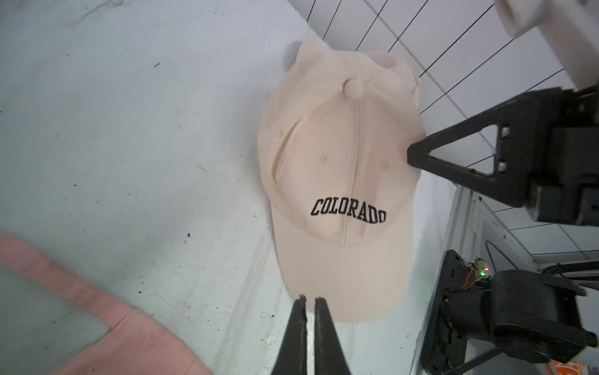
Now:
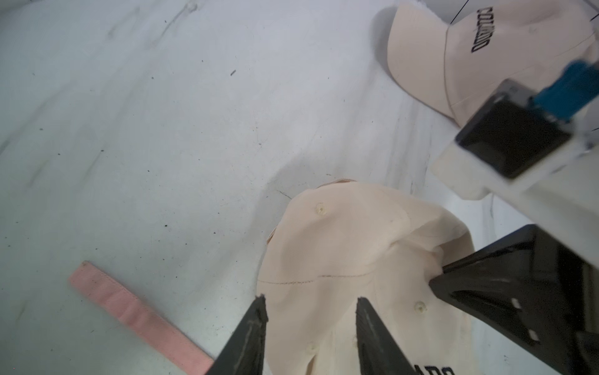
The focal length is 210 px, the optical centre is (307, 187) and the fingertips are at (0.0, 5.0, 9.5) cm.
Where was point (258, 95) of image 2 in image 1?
[180, 86]
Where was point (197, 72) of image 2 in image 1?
[120, 57]
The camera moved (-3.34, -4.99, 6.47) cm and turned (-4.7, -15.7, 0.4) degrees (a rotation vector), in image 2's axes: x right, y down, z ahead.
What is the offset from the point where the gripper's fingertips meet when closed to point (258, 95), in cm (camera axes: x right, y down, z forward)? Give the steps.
In image 1: (180, 86)
Lens distortion: small, but non-square pixels can throw off triangulation
Estimated depth ~ 23.0 cm
Right of the camera ~ -5.4 cm
Down from the camera ~ -9.5 cm
From the fingertips = (right, down, depth) - fingertips = (-5.4, -9.5, 23.0) - (0.0, 5.0, 9.5) = (-5.4, -14.5, 13.5) cm
Would closing now pinch that exact spot? no
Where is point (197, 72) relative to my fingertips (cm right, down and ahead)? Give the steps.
In image 1: (120, 57)
Lens distortion: small, but non-square pixels can throw off triangulation
Estimated depth ~ 22.3 cm
Right of the camera ~ -11.7 cm
Down from the camera ~ -11.5 cm
From the fingertips = (right, down, depth) - fingertips = (-11.7, -11.5, 22.3) - (0.0, 5.0, 9.5) = (-11.7, -16.5, 12.8) cm
Would closing now pinch that exact spot? no
